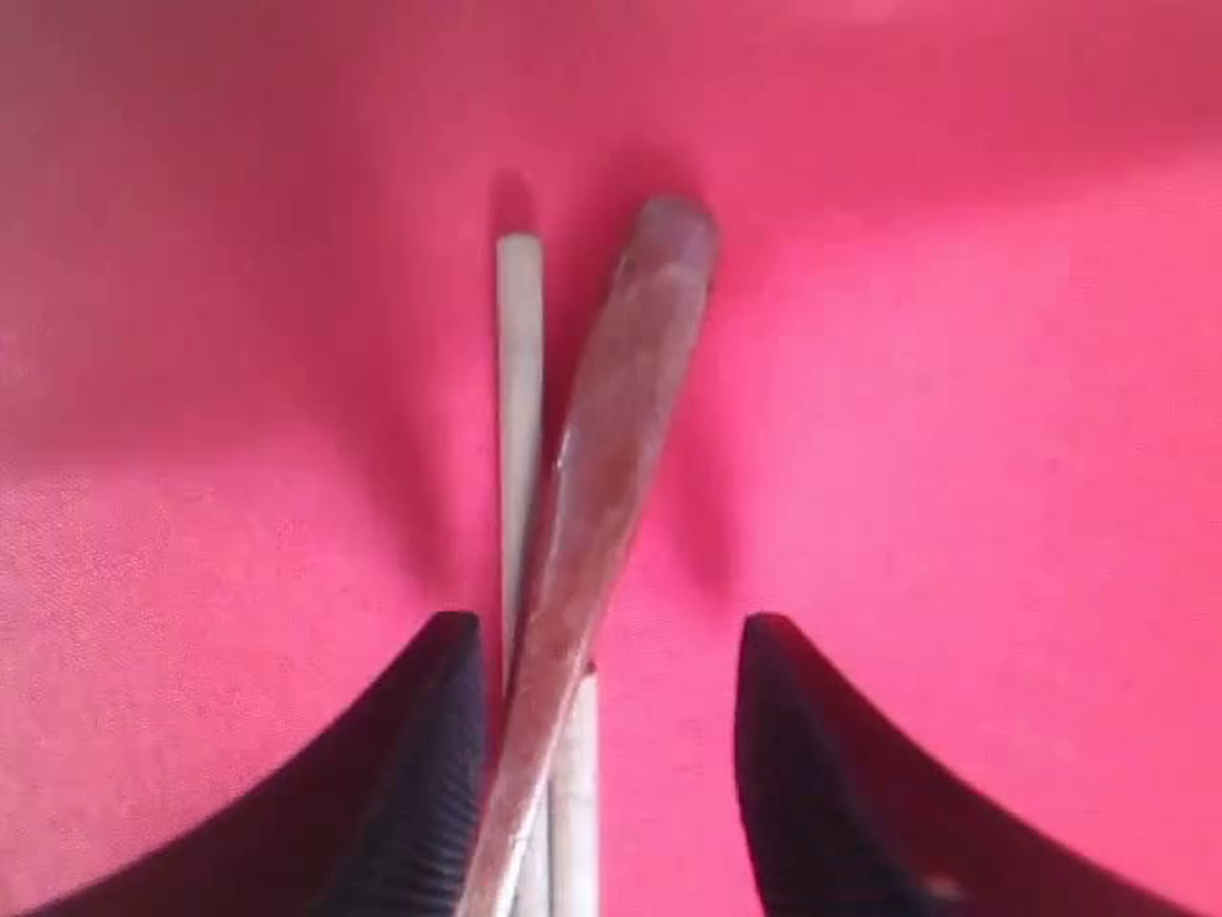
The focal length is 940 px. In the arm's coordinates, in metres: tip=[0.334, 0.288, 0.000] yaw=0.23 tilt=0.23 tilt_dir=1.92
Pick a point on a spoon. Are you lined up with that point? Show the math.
Spoon: at (583, 554)
Going straight down, the gripper lands at: (604, 647)
Offset right in the picture ≈ -0.003 m
Offset up in the picture ≈ 0.013 m
Picture right, in the arm's axes = (cos(yaw), sin(yaw)) = (cos(0.23), sin(0.23)) = (0.974, 0.228)
Picture up, in the arm's axes = (-sin(yaw), cos(yaw)) = (-0.228, 0.974)
Move = offset right · picture right + offset up · picture up = -0.003 · (0.974, 0.228) + 0.013 · (-0.228, 0.974) = (-0.006, 0.012) m
New position = tip + move = (0.334, 0.288) + (-0.006, 0.012) = (0.328, 0.300) m
Distance to move = √((-0.006)² + 0.012²) = 0.013 m
Lined up (within 0.02 m)? 0.013 < 0.02, so yes
